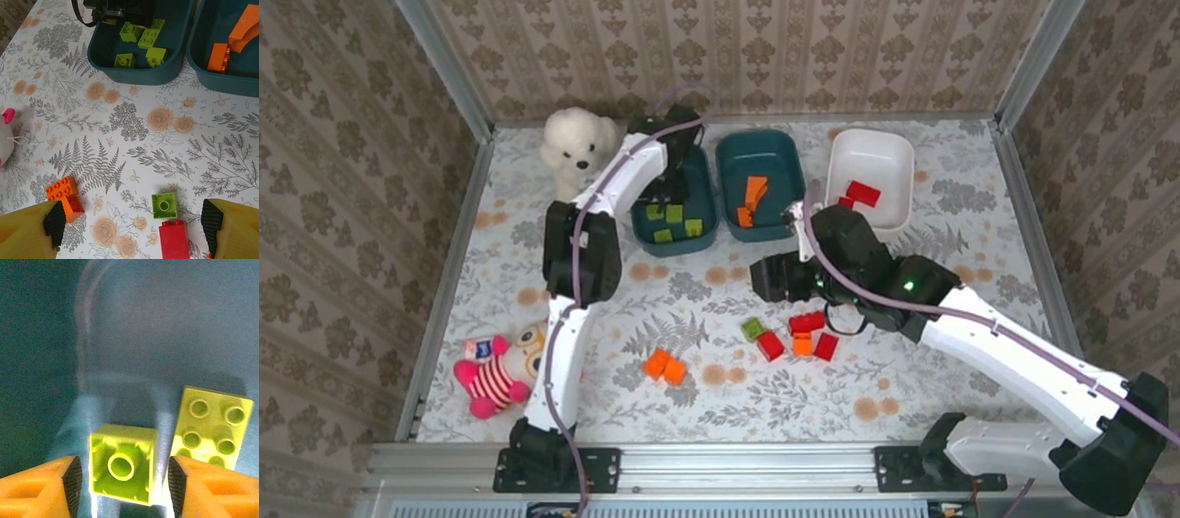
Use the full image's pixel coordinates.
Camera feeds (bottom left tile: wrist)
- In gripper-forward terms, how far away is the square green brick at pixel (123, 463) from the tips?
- 0.8cm
